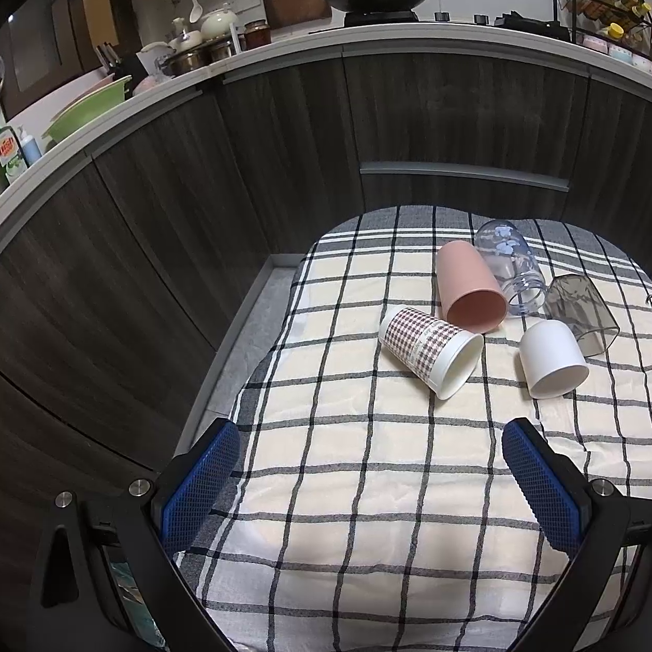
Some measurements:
Query: What's the minimum gripper opening that fits around the paper cup at (436,349)? I need it in centimeters.
Result: The paper cup at (436,349): about 5.9 centimetres.
Query: Quick one: the pink cup at (482,307) or the paper cup at (436,349), which is farther out from the camera?
Result: Probably the pink cup.
Query: Estimate depth: the cloth at (370,519). I need it in centimeters.
Result: The cloth at (370,519) sits about 25.5 centimetres away.
